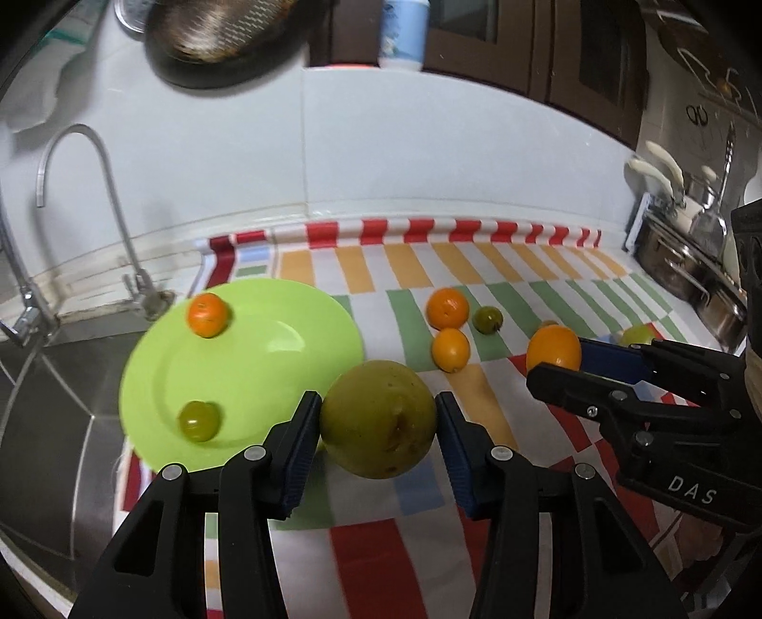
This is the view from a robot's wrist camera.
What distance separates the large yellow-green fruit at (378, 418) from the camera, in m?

0.095m

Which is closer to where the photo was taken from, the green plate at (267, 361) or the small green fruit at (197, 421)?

the small green fruit

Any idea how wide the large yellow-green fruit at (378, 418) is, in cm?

4.4cm

